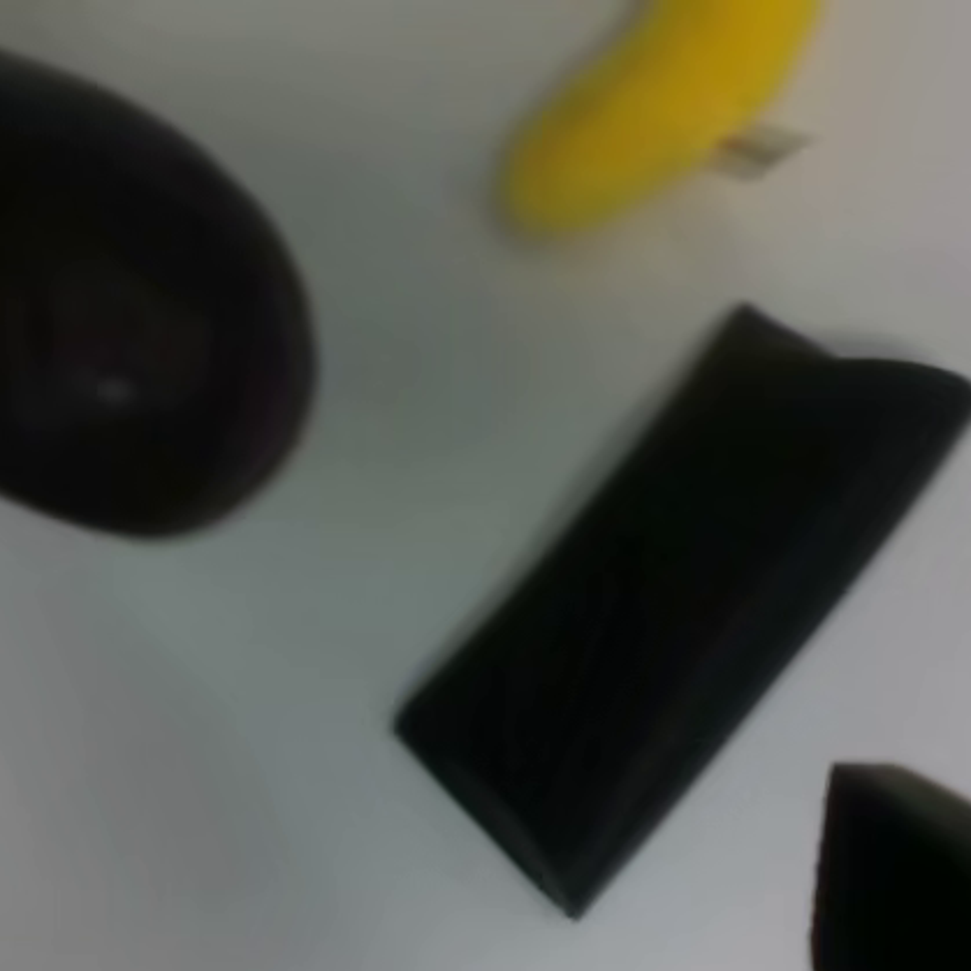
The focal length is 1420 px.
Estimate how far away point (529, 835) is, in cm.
36.8
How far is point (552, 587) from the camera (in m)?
0.38
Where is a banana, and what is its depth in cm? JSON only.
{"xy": [696, 68], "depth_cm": 37.9}
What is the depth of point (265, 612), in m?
0.40
